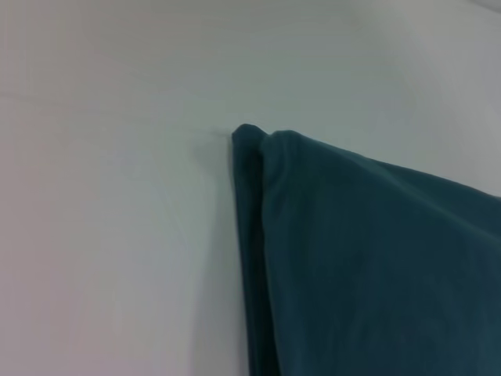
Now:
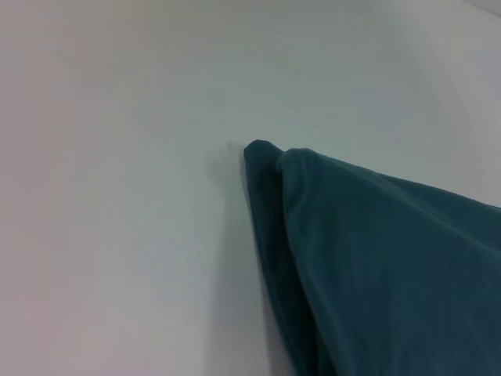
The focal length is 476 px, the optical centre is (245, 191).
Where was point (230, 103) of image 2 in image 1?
[188, 128]
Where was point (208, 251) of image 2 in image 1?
[157, 318]
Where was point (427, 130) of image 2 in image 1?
[411, 139]
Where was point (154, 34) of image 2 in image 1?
[100, 53]
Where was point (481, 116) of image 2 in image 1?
[468, 117]
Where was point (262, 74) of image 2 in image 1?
[225, 91]
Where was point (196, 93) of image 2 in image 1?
[147, 120]
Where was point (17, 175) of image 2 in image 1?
out of view
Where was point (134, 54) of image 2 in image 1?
[74, 79]
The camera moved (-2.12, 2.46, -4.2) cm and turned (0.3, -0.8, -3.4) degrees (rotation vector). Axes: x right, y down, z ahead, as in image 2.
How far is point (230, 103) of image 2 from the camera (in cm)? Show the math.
Match in image 1: (188, 128)
Lens distortion: small
Corrected for the turn = (188, 128) rotated by (-0.3, 0.8, 3.4) degrees = (199, 128)
Parallax in x = 199 - 230 = -31 px
Pixels from centre = 199 - 245 = -46 px
Depth = (focal length * move right - pixels from centre * move ahead) / parallax = (476 * (-2.12) - (-46) * (-4.2)) / (-31) = (-1009.12 - 193.2) / (-31) = -1202.32 / (-31) = 38.8 cm
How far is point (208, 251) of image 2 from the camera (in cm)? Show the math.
Match in image 1: (157, 318)
Lens distortion: small
Corrected for the turn = (157, 318) rotated by (-0.3, 0.8, 3.4) degrees = (156, 315)
Parallax in y = 315 - 251 = 64 px
Pixels from centre = 315 - 191 = 124 px
Depth = (focal length * move down - pixels from centre * move ahead) / parallax = (476 * 2.46 - 124 * (-4.2)) / 64 = (1170.96 - (-520.8)) / 64 = 1691.76 / 64 = 26.4 cm
